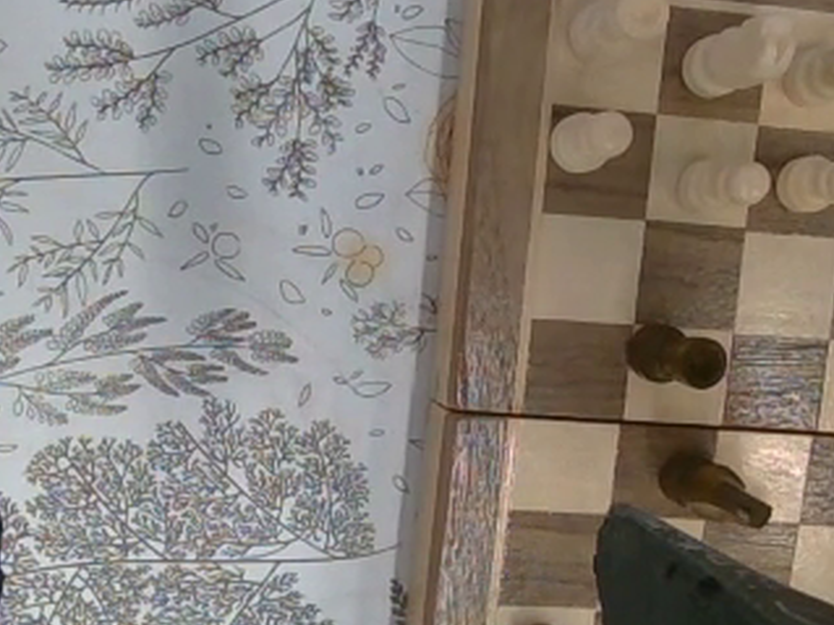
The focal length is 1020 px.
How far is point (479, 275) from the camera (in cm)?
28.9
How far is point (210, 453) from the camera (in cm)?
31.6
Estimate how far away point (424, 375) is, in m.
0.318
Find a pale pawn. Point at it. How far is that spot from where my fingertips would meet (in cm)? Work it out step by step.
Where the fingertips would meet: pixel (291, 524), depth ≈ 14.9 cm
Pale pawn: pixel (746, 56), depth ≈ 25.6 cm
Forward = object depth − fingertip depth = 25.6 − 14.9 = 10.7 cm
Right of the fingertips ≈ 11.4 cm
Down from the fingertips ≈ -10.4 cm
Total distance = √(forward² + right² + down²) = √(10.7² + 11.4² + (-10.4)²) = 18.8 cm
